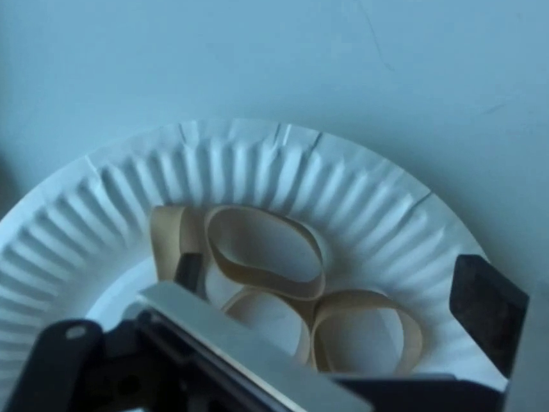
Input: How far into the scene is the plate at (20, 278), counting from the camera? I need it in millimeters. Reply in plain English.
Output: In this image, the depth of the plate at (20, 278) is roughly 170 mm.
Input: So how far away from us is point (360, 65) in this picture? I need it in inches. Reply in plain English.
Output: The distance between the lens and point (360, 65) is 7.1 in.
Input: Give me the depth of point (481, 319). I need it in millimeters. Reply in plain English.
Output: From the viewpoint of this photo, point (481, 319) is 149 mm away.
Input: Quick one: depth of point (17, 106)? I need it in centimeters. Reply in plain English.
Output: In this image, the depth of point (17, 106) is roughly 17.3 cm.
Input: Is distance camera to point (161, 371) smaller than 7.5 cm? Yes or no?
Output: no
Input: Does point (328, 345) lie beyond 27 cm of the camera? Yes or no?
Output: no
